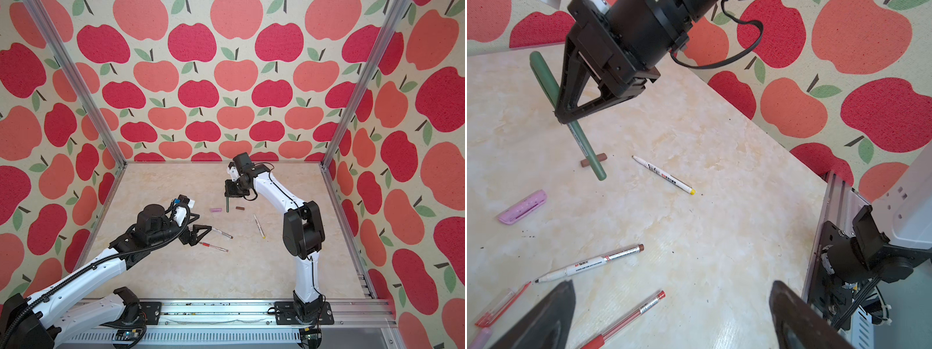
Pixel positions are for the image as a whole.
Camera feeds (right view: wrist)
In 3D, how far are the fingertips from the lilac cap seen at [523, 207]?

27.3 centimetres.

In 3D, how far are the fingertips from the red pen seen at [620, 327]?

21.2 centimetres.

In 3D, how far are the fingertips from the white-and-brown pen seen at [589, 265]?

22.2 centimetres.

